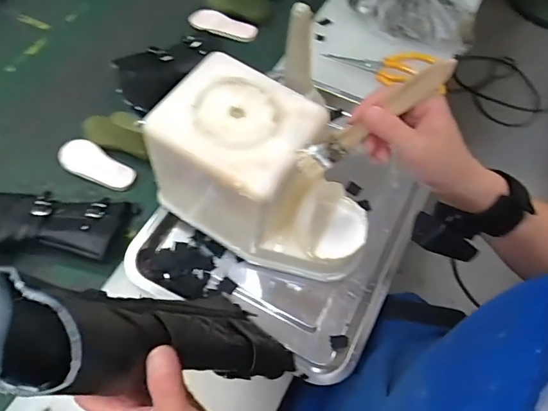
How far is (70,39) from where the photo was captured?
76.6 cm

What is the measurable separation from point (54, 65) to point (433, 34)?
2.132ft

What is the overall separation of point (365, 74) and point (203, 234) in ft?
1.258

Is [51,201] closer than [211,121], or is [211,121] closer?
[211,121]

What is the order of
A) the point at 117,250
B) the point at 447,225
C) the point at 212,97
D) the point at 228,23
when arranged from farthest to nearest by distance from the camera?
the point at 228,23, the point at 117,250, the point at 212,97, the point at 447,225

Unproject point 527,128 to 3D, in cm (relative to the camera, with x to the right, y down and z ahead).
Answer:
(105.3, -32.2, 180.8)

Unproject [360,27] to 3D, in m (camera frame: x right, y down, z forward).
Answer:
(0.151, -0.313, 0.764)

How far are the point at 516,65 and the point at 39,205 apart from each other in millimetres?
2075

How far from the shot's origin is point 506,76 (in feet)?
6.338

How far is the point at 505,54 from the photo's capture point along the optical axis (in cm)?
197.2

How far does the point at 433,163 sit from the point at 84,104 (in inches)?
21.81

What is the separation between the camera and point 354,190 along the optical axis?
0.588 metres

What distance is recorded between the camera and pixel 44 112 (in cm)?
70.0

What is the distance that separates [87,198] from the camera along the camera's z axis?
2.067ft

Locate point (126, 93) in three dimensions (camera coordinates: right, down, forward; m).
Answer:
(-0.226, -0.172, 0.667)

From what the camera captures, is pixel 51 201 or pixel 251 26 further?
pixel 251 26

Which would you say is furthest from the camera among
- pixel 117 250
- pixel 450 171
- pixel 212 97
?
pixel 117 250

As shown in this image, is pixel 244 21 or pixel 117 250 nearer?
pixel 117 250

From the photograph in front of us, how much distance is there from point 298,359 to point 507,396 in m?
0.278

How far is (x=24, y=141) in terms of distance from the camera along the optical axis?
684mm

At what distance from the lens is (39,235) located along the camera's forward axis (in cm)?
55.8

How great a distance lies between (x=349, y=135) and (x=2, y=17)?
0.843 meters

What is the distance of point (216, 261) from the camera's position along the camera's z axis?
535mm
